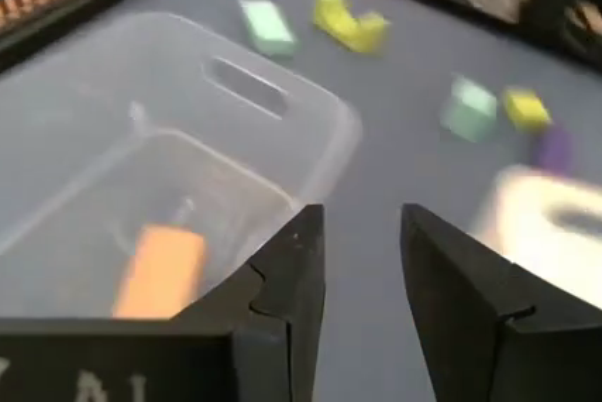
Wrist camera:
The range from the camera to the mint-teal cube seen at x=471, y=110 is 35.6 cm.
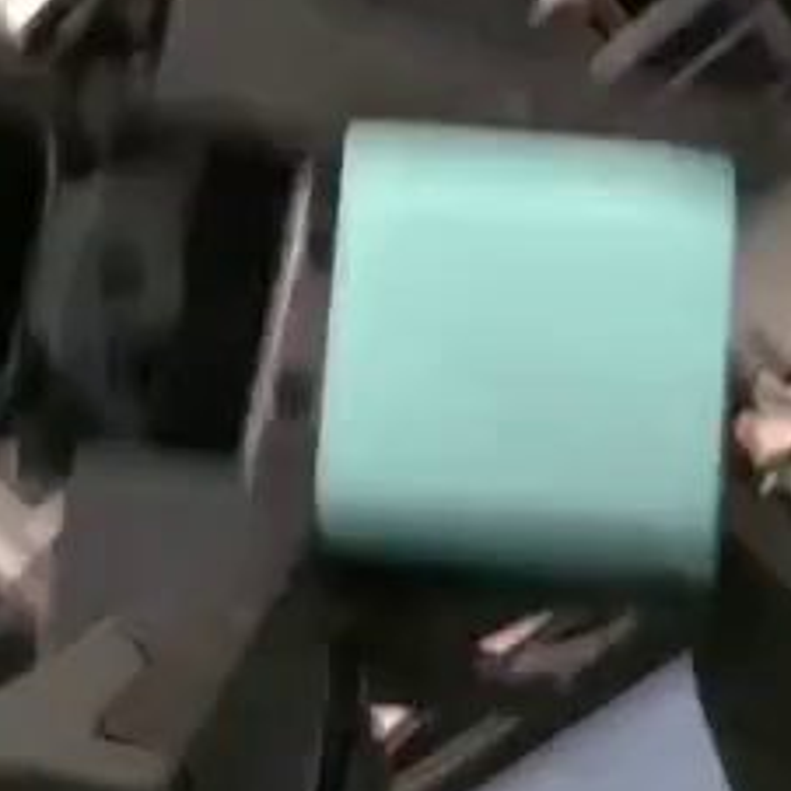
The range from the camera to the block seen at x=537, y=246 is 9.1 cm.
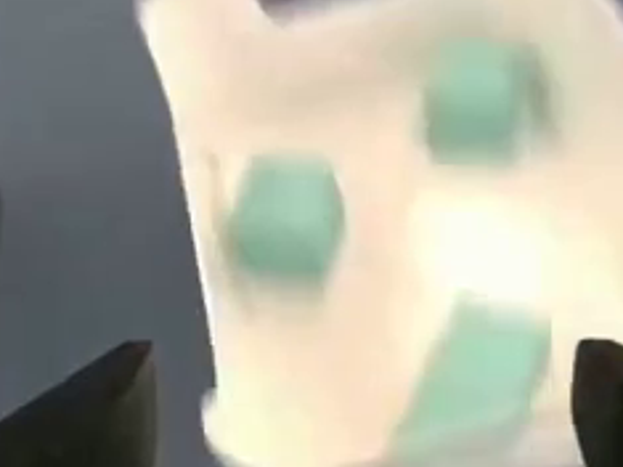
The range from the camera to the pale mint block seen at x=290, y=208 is 27.6 cm.
